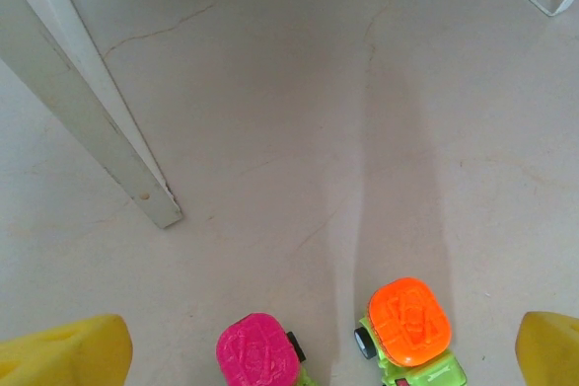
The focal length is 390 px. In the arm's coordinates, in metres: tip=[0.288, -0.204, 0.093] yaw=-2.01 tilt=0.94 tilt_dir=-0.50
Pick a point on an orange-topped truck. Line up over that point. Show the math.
Orange-topped truck: at (409, 324)
Where the gripper would land: (309, 359)
Gap right in the picture ~ 0.034 m
Gap up in the picture ~ 0.008 m
Picture right, in the arm's axes = (cos(yaw), sin(yaw)) = (cos(-2.01), sin(-2.01)) = (-0.425, -0.905)
Picture up, in the arm's axes = (-sin(yaw), cos(yaw)) = (0.905, -0.425)
Move = gap right * picture right + gap up * picture up = 0.034 * (-0.425, -0.905) + 0.008 * (0.905, -0.425) = (-0.007, -0.034) m
New position = tip + move = (0.288, -0.204) + (-0.007, -0.034) = (0.281, -0.238) m
Distance to move = sqrt((-0.007)**2 + (-0.034)**2) = 0.035 m
Lined up already (within 0.02 m)? 0.035 >= 0.02, so no
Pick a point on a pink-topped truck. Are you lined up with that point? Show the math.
Pink-topped truck: at (258, 359)
Where the gripper would land: (309, 359)
Gap right in the picture ~ -0.019 m
Gap up in the picture ~ -0.002 m
Picture right, in the arm's axes = (cos(yaw), sin(yaw)) = (cos(-2.01), sin(-2.01)) = (-0.425, -0.905)
Picture up, in the arm's axes = (-sin(yaw), cos(yaw)) = (0.905, -0.425)
Move = gap right * picture right + gap up * picture up = -0.019 * (-0.425, -0.905) + (-0.002) * (0.905, -0.425) = (0.006, 0.018) m
New position = tip + move = (0.288, -0.204) + (0.006, 0.018) = (0.294, -0.186) m
Distance to move = sqrt(0.006**2 + 0.018**2) = 0.019 m
Lined up (within 0.02 m)? 0.019 < 0.02, so yes
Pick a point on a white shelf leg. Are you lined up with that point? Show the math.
White shelf leg: at (89, 120)
Where the gripper would land: (309, 359)
Gap right in the picture ~ -0.068 m
Gap up in the picture ~ 0.057 m
Picture right, in the arm's axes = (cos(yaw), sin(yaw)) = (cos(-2.01), sin(-2.01)) = (-0.425, -0.905)
Picture up, in the arm's axes = (-sin(yaw), cos(yaw)) = (0.905, -0.425)
Move = gap right * picture right + gap up * picture up = -0.068 * (-0.425, -0.905) + 0.057 * (0.905, -0.425) = (0.080, 0.037) m
New position = tip + move = (0.288, -0.204) + (0.080, 0.037) = (0.368, -0.167) m
Distance to move = sqrt(0.080**2 + 0.037**2) = 0.088 m
Lined up (within 0.02 m)? 0.088 >= 0.02, so no
